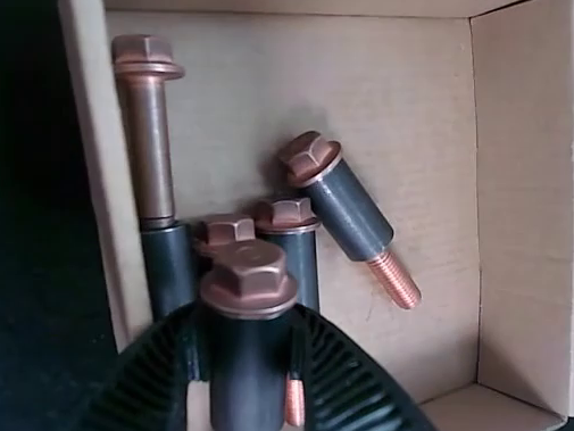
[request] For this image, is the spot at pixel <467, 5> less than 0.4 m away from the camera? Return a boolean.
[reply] true
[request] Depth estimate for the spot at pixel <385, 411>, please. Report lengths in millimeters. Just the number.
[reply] 93
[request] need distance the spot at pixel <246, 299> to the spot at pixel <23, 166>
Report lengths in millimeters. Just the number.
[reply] 73
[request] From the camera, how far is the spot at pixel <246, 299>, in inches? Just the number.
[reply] 4.4
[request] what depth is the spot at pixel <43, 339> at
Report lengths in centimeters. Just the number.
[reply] 14.3
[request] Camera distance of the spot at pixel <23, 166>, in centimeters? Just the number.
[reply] 13.7
